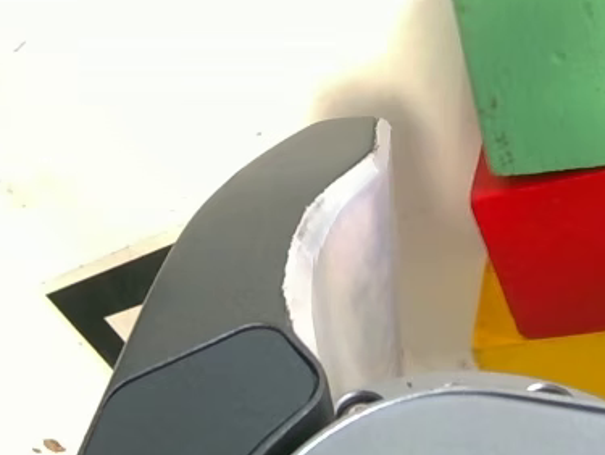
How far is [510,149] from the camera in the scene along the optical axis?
12.1 centimetres

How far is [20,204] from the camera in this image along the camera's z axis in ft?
0.79

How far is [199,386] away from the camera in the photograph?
0.07 metres

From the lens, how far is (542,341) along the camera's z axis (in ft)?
0.48

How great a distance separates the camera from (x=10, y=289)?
0.27m

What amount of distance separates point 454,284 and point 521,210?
7.2cm

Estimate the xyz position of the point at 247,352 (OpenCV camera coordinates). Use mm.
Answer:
(-6, 14, 74)

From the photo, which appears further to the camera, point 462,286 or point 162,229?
point 162,229

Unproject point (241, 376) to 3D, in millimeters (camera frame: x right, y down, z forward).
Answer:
(-6, 16, 71)

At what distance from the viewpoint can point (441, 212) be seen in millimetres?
182

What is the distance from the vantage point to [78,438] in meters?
0.32

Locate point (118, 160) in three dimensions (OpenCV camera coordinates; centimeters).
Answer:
(-5.9, -2.2, 21.3)

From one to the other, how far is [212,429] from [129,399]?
1.1cm

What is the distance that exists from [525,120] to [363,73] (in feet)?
0.19

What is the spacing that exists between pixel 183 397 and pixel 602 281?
0.10 m

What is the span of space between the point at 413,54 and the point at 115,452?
122 millimetres

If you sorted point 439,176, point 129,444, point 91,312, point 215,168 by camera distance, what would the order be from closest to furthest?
point 129,444 → point 439,176 → point 215,168 → point 91,312

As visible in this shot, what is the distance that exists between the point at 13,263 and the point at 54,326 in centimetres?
3.3

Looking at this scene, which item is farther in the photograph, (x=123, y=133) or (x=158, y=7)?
(x=123, y=133)

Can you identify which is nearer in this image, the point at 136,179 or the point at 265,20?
the point at 265,20

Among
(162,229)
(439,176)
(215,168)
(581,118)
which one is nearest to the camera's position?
(581,118)

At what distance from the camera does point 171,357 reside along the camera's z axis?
7.6cm

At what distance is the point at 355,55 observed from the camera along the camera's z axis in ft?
0.54
